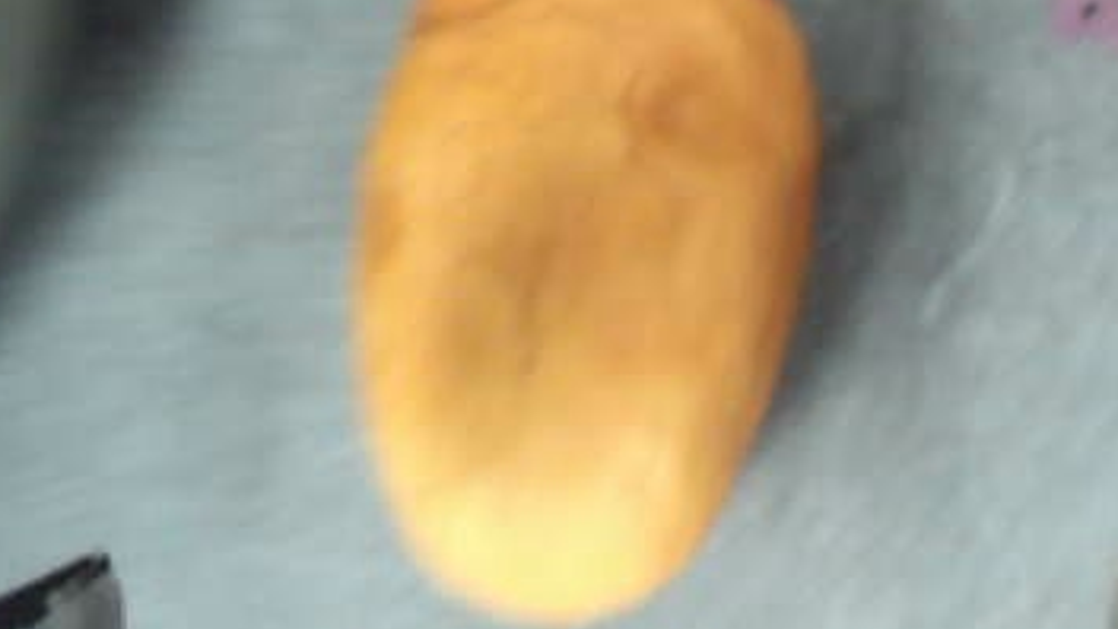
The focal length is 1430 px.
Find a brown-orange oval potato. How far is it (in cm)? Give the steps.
Pixel: (589, 182)
Edges: (359, 223), (801, 270)
Size in pixels = √((801 - 359)² + (270 - 223)²) = 444 px
True size ≈ 5.6 cm
Depth = focal length × true size / size in pixels = 1430 × 5.6 / 444 = 18.0 cm
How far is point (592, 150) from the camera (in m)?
0.164
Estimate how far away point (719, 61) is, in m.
0.168
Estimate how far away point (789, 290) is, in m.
0.179
